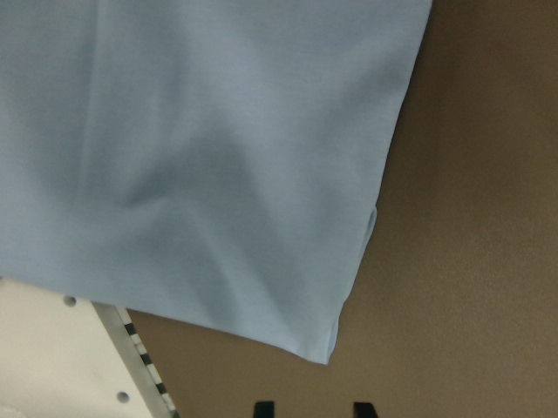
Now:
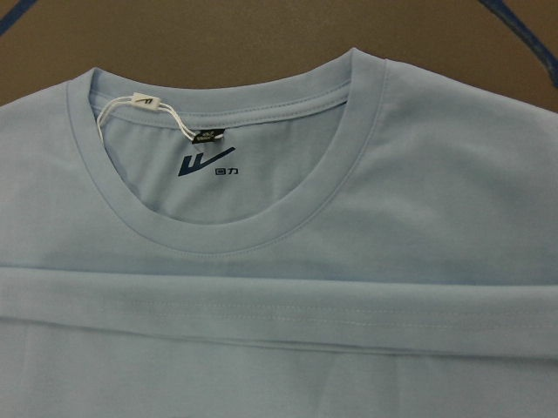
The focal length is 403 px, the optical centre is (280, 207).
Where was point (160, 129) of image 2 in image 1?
out of view
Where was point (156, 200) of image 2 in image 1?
out of view
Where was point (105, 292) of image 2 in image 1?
out of view
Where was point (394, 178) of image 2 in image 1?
out of view
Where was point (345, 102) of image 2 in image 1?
out of view
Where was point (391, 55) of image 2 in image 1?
out of view
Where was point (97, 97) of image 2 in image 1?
out of view
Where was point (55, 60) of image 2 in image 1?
out of view
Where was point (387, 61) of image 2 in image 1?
out of view
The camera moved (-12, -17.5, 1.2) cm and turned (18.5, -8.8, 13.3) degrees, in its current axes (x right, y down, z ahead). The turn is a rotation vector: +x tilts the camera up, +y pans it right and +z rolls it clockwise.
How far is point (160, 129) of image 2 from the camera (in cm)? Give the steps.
In image 1: out of view, so can't triangulate
Estimated depth: about 24.6 cm
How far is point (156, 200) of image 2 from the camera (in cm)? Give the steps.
In image 1: out of view, so can't triangulate
Estimated depth: about 24.4 cm
